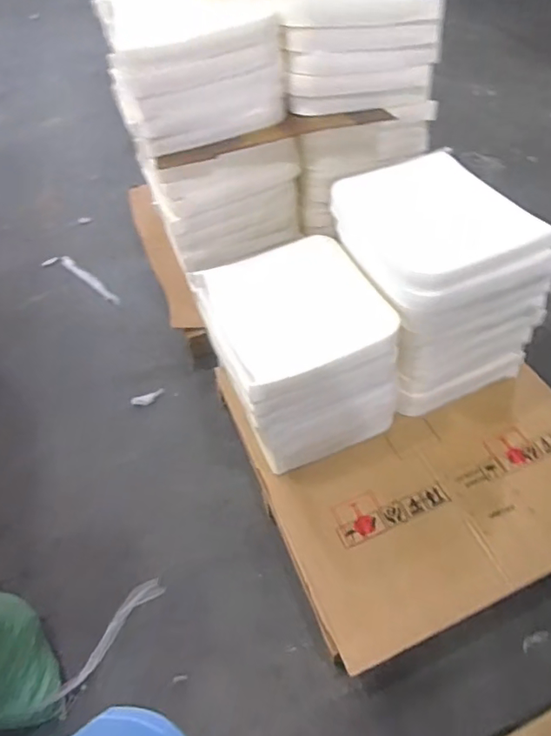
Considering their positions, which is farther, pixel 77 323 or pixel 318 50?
pixel 77 323

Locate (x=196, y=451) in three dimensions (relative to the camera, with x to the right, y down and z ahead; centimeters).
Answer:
(-25.2, 26.6, 172.9)

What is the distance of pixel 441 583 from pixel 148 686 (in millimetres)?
759

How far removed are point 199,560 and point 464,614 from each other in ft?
2.354

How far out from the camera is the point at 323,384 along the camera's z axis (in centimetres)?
129.1

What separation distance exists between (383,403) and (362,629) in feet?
1.892

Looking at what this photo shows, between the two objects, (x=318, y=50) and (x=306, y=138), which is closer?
(x=318, y=50)

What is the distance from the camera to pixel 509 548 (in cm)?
133.5

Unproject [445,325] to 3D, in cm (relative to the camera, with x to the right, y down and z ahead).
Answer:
(44.4, -11.1, 134.5)

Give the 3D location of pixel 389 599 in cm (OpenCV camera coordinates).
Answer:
(28.6, 57.4, 132.0)

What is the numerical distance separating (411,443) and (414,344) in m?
0.354

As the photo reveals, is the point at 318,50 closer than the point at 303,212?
Yes

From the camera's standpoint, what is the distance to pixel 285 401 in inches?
49.73

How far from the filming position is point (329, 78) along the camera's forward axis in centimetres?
142.5

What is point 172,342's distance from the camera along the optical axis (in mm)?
1999

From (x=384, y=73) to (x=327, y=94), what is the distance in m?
0.171

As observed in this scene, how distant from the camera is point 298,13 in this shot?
1312 mm

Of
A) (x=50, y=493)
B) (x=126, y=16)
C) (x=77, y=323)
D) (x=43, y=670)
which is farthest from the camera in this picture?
(x=77, y=323)

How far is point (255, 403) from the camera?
4.036 ft

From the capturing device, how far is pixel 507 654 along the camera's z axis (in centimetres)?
130.0

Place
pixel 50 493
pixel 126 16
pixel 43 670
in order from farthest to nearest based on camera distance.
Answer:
pixel 50 493 > pixel 126 16 > pixel 43 670

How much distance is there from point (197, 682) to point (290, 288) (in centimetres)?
102.2

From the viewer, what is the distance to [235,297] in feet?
4.662
